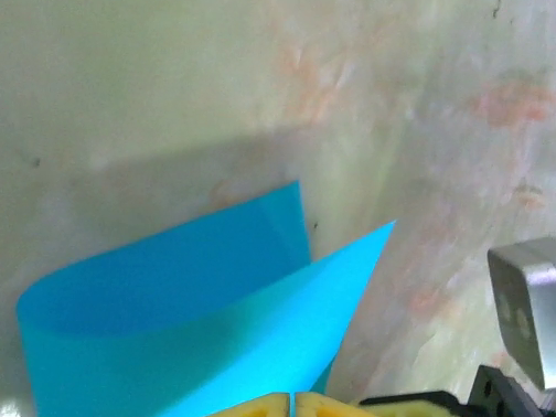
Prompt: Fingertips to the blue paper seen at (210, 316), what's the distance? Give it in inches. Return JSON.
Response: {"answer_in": 1.6}

